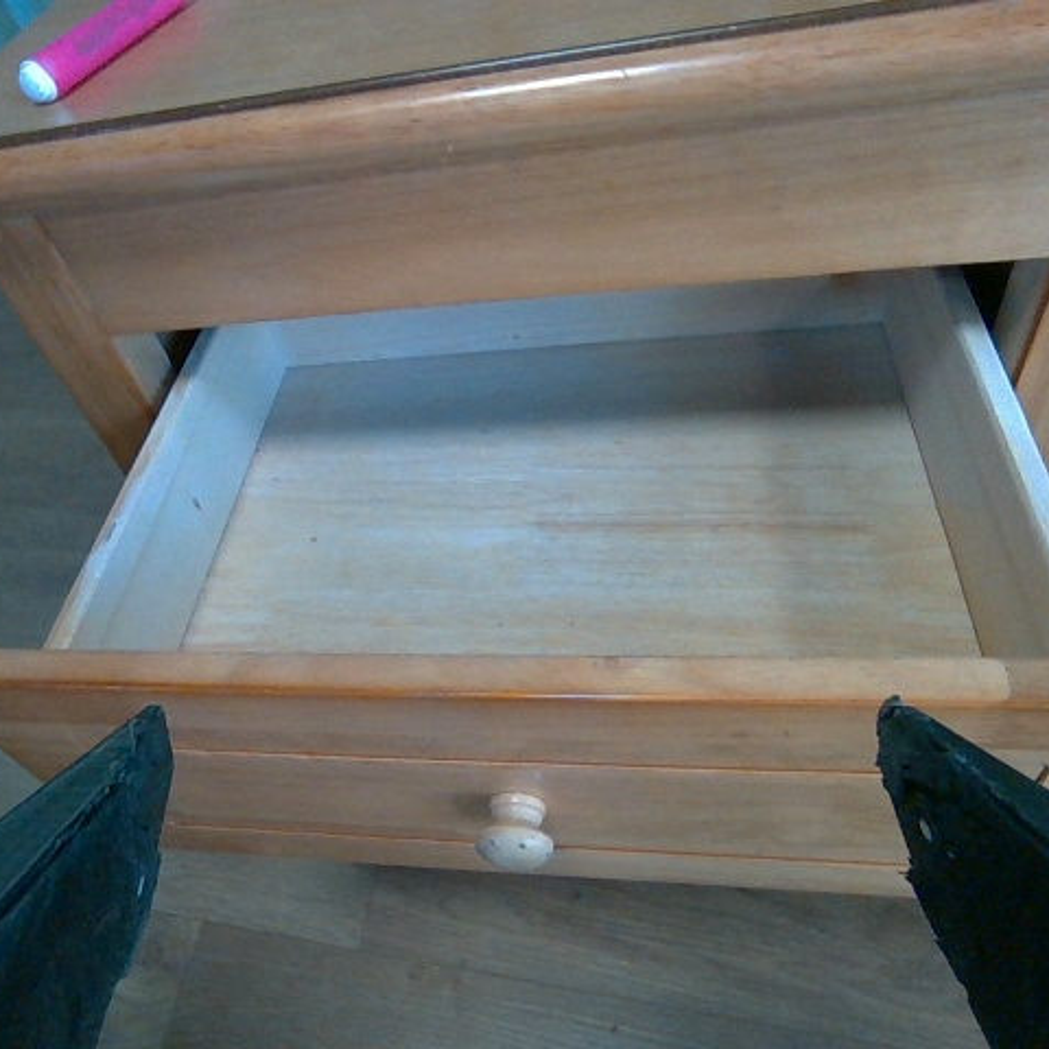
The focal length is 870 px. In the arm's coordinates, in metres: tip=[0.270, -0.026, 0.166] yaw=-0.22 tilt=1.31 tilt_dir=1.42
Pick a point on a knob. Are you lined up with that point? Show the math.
Knob: pixel (516, 831)
Spot straight below the gripper: below the picture
Error right in the picture ~ -0.019 m
Error up in the picture ~ 0.068 m
Picture right, in the arm's axes = (cos(yaw), sin(yaw)) = (cos(-0.22), sin(-0.22)) = (0.976, -0.218)
Picture up, in the arm's axes = (-sin(yaw), cos(yaw)) = (0.218, 0.976)
Move = error right * picture right + error up * picture up = -0.019 * (0.976, -0.218) + 0.068 * (0.218, 0.976) = (-0.004, 0.071) m
Target = tip + move = (0.270, -0.026) + (-0.004, 0.071) = (0.266, 0.045) m
Distance to move = sqrt((-0.004)**2 + 0.071**2) = 0.071 m
Lined up (within 0.02 m)? 0.071 >= 0.02, so no
